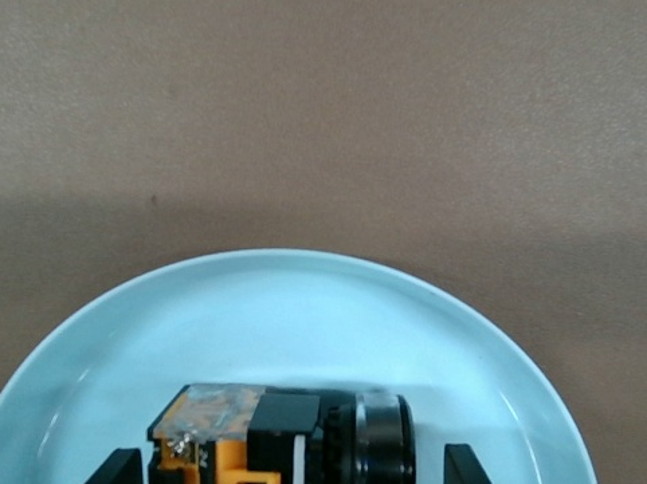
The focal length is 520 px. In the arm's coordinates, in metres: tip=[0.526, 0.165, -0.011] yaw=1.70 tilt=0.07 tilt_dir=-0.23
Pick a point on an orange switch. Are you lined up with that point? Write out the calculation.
Orange switch: pixel (278, 467)
Where the gripper would land: (296, 457)
Error right in the picture ~ -0.001 m
Error up in the picture ~ 0.017 m
Picture right, in the arm's axes = (cos(yaw), sin(yaw)) = (cos(1.70), sin(1.70)) = (-0.129, 0.992)
Picture up, in the arm's axes = (-sin(yaw), cos(yaw)) = (-0.992, -0.129)
Move = error right * picture right + error up * picture up = -0.001 * (-0.129, 0.992) + 0.017 * (-0.992, -0.129) = (-0.017, -0.003) m
Goal = tip + move = (0.526, 0.165) + (-0.017, -0.003) = (0.509, 0.162) m
Distance to move = sqrt((-0.017)**2 + (-0.003)**2) = 0.017 m
Lined up (within 0.02 m)? 0.017 < 0.02, so yes
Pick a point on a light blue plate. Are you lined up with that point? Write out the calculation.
Light blue plate: pixel (298, 310)
Where the gripper would land: (296, 457)
Error right in the picture ~ 0.002 m
Error up in the picture ~ 0.048 m
Picture right, in the arm's axes = (cos(yaw), sin(yaw)) = (cos(1.70), sin(1.70)) = (-0.129, 0.992)
Picture up, in the arm's axes = (-sin(yaw), cos(yaw)) = (-0.992, -0.129)
Move = error right * picture right + error up * picture up = 0.002 * (-0.129, 0.992) + 0.048 * (-0.992, -0.129) = (-0.048, -0.004) m
Goal = tip + move = (0.526, 0.165) + (-0.048, -0.004) = (0.478, 0.161) m
Distance to move = sqrt((-0.048)**2 + (-0.004)**2) = 0.048 m
Lined up (within 0.02 m)? 0.048 >= 0.02, so no
